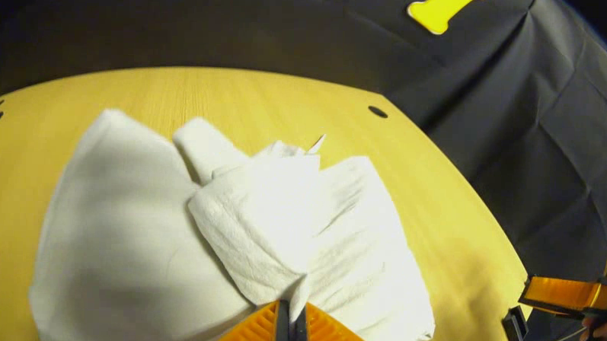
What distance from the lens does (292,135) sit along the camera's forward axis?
0.34 metres

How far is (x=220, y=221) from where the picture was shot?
0.15m

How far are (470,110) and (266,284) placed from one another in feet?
2.71

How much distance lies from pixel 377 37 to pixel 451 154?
1.695 ft

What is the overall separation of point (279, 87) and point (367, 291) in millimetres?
436

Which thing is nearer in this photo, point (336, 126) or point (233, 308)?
point (233, 308)

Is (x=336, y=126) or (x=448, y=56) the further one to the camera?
(x=448, y=56)

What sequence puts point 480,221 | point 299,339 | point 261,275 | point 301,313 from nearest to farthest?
point 299,339 → point 301,313 → point 261,275 → point 480,221

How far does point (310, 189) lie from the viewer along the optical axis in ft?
0.64

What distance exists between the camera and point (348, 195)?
8.30 inches

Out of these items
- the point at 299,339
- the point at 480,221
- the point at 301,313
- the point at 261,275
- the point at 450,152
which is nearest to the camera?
the point at 299,339

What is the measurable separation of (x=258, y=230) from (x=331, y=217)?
0.07m

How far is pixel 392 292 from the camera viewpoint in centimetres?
14.9

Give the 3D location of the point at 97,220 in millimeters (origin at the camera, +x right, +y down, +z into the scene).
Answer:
(-144, 34, 122)

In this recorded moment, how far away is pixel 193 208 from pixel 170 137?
0.15 meters

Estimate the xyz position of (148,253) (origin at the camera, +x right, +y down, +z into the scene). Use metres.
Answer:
(-0.099, 0.057, 0.123)

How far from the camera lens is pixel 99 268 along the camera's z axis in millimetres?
100

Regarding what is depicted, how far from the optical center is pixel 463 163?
713 mm

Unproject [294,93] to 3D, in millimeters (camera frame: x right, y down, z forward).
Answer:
(-17, -174, 461)

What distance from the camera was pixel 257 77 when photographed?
0.47 metres

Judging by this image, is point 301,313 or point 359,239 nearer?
point 301,313

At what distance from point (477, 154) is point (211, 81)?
802 mm

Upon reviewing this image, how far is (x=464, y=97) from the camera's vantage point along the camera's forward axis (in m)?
0.64
